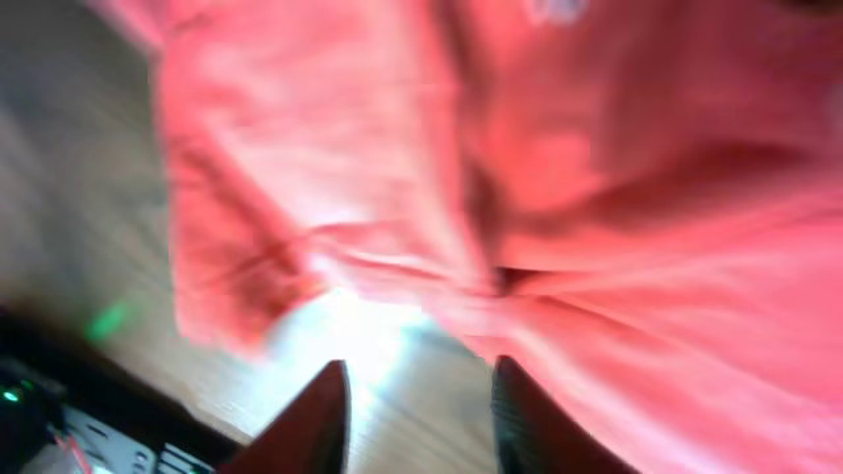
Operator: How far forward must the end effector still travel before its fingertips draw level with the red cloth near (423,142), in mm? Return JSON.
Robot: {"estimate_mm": 87}
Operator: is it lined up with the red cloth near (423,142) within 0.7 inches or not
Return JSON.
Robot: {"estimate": false}
